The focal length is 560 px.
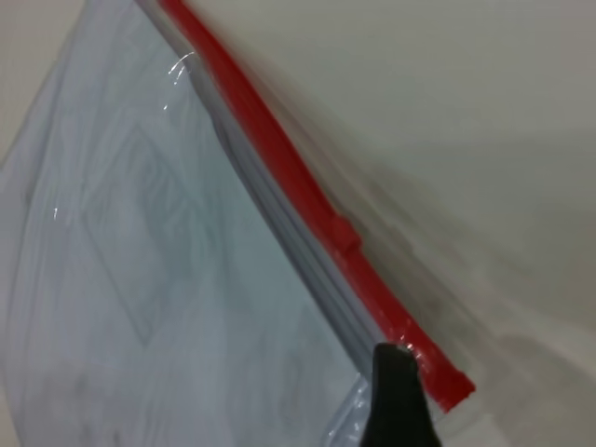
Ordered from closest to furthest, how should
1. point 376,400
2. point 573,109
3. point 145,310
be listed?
point 376,400 → point 573,109 → point 145,310

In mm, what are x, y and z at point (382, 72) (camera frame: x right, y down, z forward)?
(31, -54, 197)

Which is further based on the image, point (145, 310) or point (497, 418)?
point (145, 310)

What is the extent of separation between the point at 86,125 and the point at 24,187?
0.072 m

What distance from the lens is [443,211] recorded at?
6.93 inches

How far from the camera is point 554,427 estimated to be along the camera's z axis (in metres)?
0.148

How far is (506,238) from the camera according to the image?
163mm

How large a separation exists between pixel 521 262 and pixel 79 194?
0.243 m

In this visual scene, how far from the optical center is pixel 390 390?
0.323 ft

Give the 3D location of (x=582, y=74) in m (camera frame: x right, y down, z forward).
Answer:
(0.079, -0.042, 0.156)

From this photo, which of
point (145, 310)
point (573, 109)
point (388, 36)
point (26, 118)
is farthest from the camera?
point (26, 118)

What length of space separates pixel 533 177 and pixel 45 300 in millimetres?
273

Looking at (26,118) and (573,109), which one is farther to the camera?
(26,118)

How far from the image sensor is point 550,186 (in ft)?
0.516

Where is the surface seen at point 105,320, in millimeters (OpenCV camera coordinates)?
(-94, 47, 286)

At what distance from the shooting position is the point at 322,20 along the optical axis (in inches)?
8.56

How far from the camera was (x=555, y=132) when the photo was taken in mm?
158

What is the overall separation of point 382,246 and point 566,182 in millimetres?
59

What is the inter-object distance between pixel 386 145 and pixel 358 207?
0.023 m

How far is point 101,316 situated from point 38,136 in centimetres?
13.9

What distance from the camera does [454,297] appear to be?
171 millimetres

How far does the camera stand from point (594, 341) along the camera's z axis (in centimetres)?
14.5

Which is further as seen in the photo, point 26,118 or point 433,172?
point 26,118
